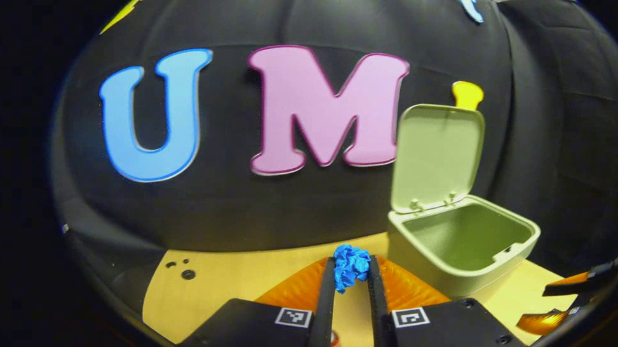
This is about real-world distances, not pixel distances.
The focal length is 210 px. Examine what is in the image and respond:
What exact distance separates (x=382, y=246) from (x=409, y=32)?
2.342 feet

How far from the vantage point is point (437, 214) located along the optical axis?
0.994 ft

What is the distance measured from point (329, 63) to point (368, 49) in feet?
0.35

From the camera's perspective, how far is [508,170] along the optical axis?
519 millimetres

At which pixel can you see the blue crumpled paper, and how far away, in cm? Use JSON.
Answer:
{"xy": [350, 267], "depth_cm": 12.6}

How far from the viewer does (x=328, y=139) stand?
449 millimetres

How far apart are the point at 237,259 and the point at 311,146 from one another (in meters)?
0.46

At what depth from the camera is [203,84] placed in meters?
0.36

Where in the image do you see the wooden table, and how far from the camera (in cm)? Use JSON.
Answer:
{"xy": [234, 279], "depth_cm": 47.8}

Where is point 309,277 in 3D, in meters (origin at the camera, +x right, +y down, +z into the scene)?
(-0.003, 0.071, 0.109)

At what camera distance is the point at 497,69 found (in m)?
0.40

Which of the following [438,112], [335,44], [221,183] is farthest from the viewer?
[221,183]

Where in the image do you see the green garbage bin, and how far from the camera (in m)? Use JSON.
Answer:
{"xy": [463, 251], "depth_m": 0.312}

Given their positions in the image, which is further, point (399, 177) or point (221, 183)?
point (221, 183)

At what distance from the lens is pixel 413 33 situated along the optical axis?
0.35 metres

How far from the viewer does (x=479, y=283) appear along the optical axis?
128 millimetres

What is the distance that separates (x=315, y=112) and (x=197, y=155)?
0.29 metres

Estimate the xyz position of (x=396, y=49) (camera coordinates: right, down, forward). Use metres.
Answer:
(0.194, -0.346, 0.372)

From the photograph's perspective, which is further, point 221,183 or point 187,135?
point 221,183

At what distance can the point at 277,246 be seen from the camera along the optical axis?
0.57 metres
